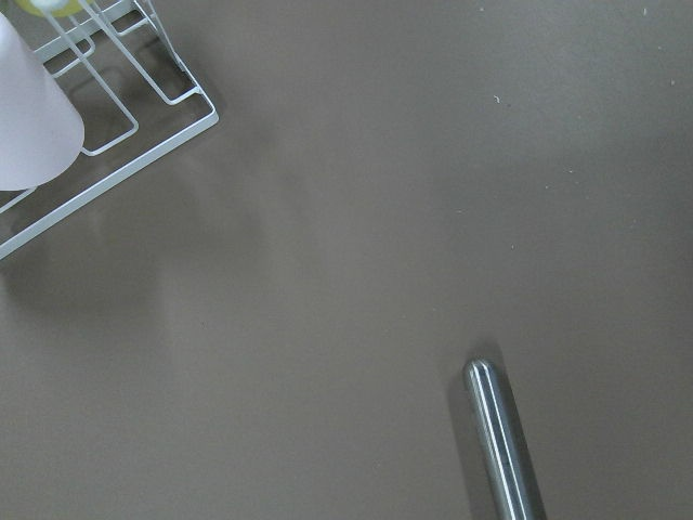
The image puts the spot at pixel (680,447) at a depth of 0.361 meters.
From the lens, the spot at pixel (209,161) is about 0.397 meters away.
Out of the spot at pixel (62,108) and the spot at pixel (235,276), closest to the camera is the spot at pixel (62,108).
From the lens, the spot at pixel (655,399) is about 0.368 meters away.
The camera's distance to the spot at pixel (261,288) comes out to 0.376 meters.
